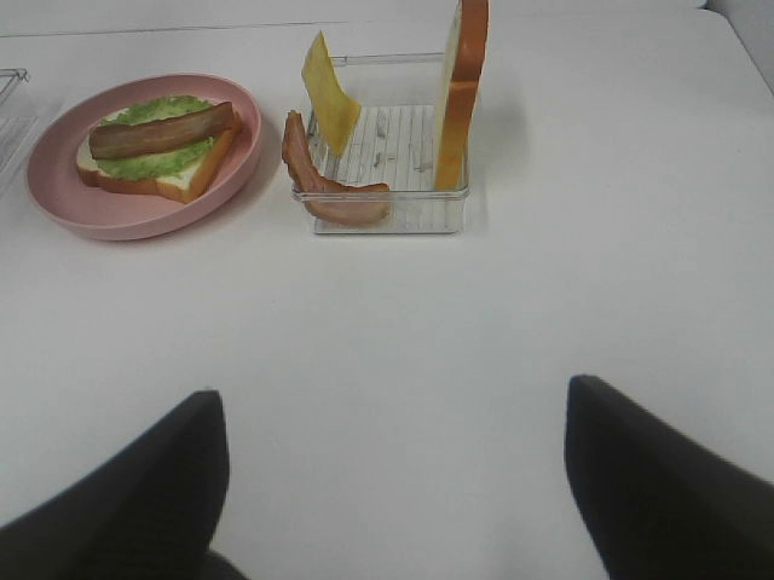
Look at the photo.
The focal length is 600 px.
**Question:** What's the straight-line gap from fingertip to the bread slice at [186, 186]?
**Answer:** 41.7 cm

